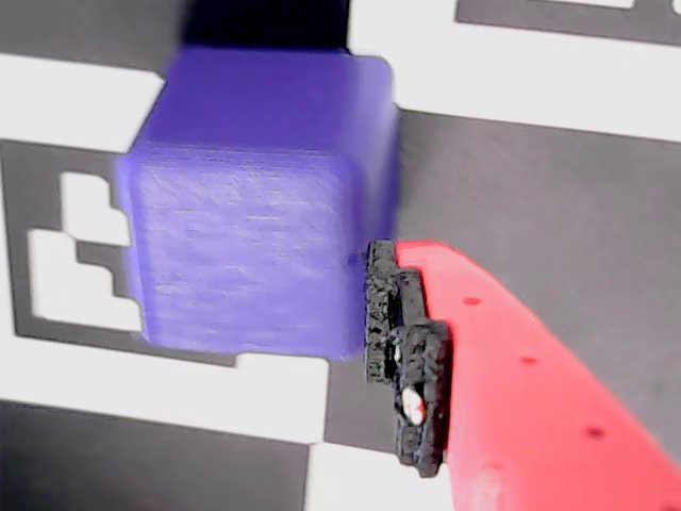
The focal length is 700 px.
Query: How far is the spot at (560,298) from where the picture was taken? Use m.
Result: approx. 0.091m
Query: Give me the direct distance from the spot at (560,298) to the spot at (103,19). Use m.
Result: approx. 0.067m
Query: Depth reading at the spot at (575,268)? Use m.
Result: approx. 0.089m
Query: What is the Euclidean distance between the spot at (563,294) and the spot at (575,268)? Use m.
Result: approx. 0.004m
Query: What depth does the camera see the spot at (563,294) at? Use m.
Result: approx. 0.091m
Query: Estimate the camera's range to the spot at (103,19). Use m.
Result: approx. 0.082m
